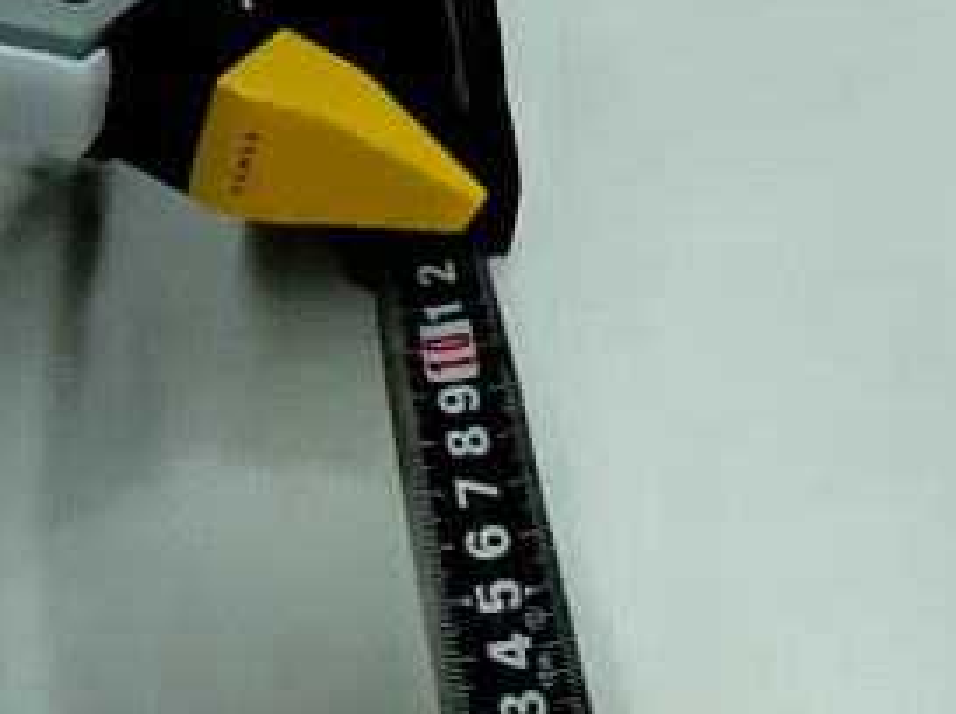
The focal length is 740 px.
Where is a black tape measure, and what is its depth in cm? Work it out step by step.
Location: (502, 638)
Edges: (426, 586), (556, 557)
Size in pixels = √((556 − 426)² + (586 − 557)²) = 133 px
True size ≈ 2.2 cm
Depth = focal length × true size / size in pixels = 740 × 2.2 / 133 = 12.2 cm
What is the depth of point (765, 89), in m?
0.178
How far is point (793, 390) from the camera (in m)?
0.151
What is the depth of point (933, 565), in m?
0.137
